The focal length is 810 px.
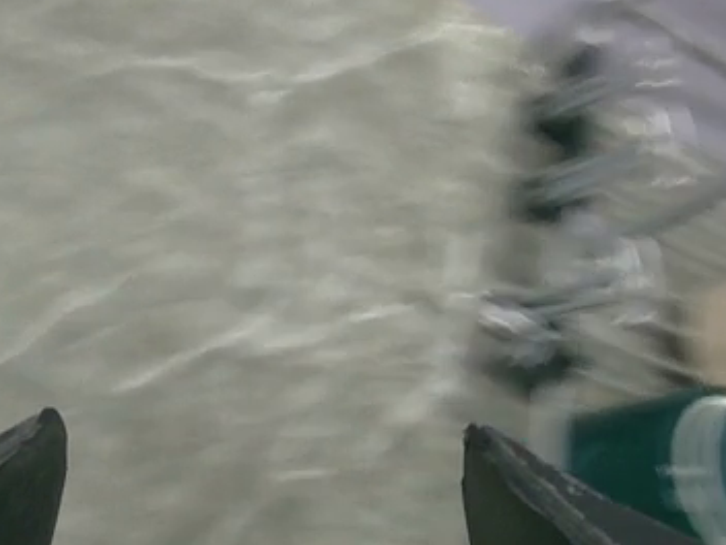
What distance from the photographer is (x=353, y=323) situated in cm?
43.6

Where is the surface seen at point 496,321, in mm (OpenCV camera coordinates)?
(78, 29, 489)

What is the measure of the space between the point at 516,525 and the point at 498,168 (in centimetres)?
43.7

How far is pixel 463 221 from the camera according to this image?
1.647 feet

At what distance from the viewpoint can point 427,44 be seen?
0.54m

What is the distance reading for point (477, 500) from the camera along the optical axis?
137 mm

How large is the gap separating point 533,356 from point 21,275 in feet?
0.81

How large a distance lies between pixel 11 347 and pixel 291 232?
0.16m

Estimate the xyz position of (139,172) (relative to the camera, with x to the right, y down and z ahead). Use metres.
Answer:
(-0.113, -0.050, 0.403)

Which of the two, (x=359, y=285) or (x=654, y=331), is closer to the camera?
(x=359, y=285)

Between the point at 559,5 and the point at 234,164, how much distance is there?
254 millimetres

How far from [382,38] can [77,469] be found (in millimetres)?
325

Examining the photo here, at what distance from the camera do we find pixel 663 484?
1.093 feet

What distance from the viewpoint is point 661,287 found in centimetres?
57.4

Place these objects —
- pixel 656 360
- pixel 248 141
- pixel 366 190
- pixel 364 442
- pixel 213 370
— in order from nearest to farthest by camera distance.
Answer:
pixel 213 370, pixel 364 442, pixel 248 141, pixel 366 190, pixel 656 360

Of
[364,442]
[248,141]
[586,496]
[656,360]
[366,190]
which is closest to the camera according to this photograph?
[586,496]

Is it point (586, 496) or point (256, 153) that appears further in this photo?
point (256, 153)

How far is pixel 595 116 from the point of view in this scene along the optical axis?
0.47 meters

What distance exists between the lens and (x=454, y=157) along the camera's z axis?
0.52 metres

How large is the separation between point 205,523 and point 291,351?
0.10 meters

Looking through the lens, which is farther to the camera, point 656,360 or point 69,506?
point 656,360

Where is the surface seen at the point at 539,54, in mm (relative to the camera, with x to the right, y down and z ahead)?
(120, -148, 581)

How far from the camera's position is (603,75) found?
523mm
